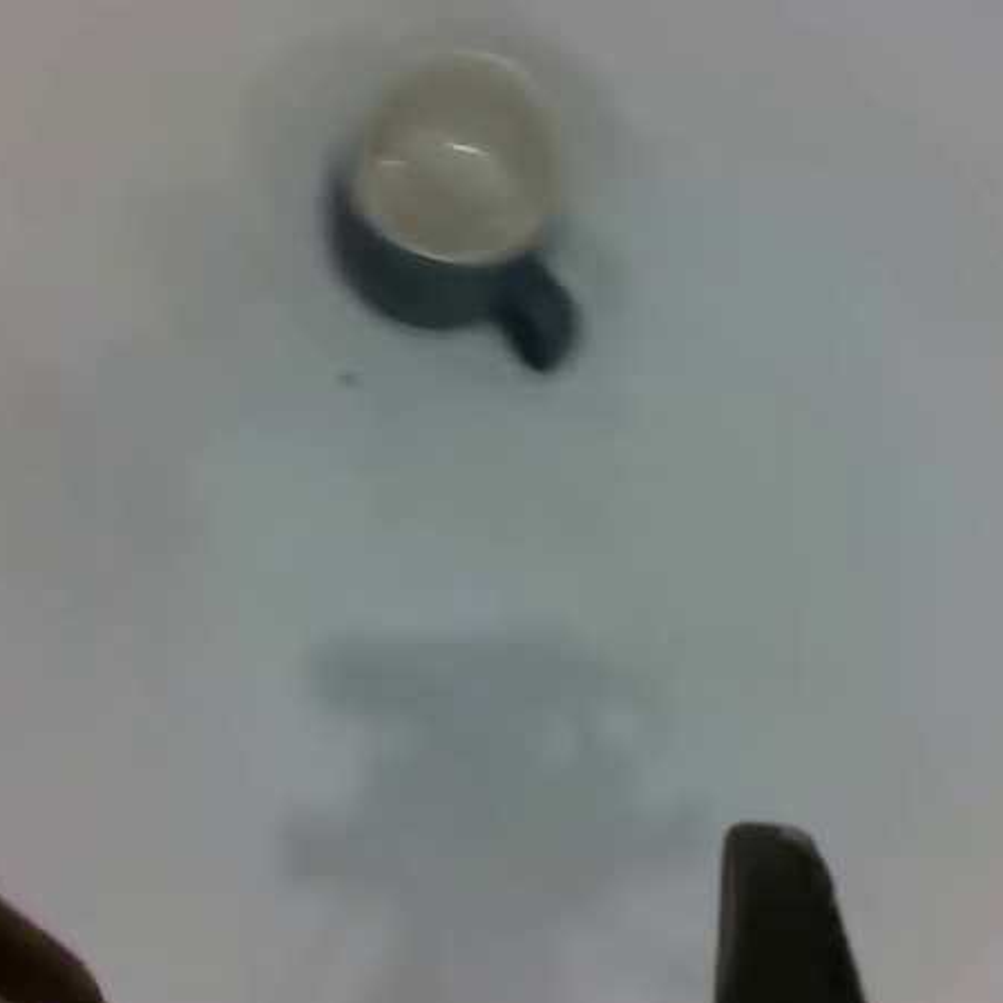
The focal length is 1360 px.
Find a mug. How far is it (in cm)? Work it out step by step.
Location: (447, 188)
Edge pixels: (435, 56), (458, 323)
Apparent size = √((458 - 435)² + (323 - 56)²) = 268 px
Physical size ≈ 10.6 cm
Depth = focal length × physical size / apparent size = 1360 × 10.6 / 268 = 53.8 cm
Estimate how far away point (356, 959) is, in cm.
55.2
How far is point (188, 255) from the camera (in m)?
0.561
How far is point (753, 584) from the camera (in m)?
0.586
